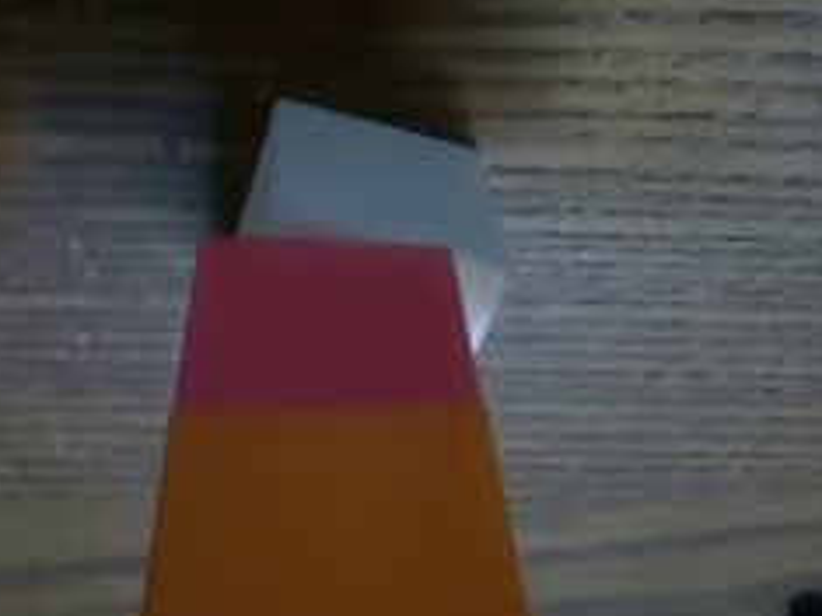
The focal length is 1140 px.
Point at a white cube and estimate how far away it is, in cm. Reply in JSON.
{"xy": [355, 180], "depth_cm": 12.3}
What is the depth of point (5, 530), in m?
0.170
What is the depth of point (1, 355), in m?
0.153
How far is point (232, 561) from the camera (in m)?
0.076
